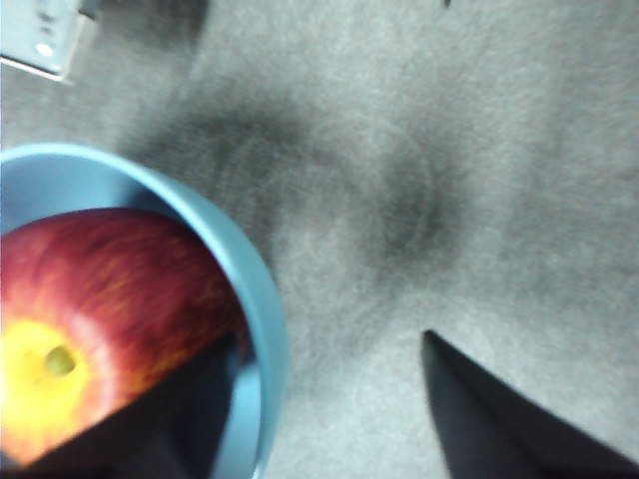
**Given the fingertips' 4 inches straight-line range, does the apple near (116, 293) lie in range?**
Yes.

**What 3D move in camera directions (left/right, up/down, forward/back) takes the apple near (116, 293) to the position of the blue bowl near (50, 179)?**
1.2 inches left / 1.2 inches up / 1.0 inches forward.

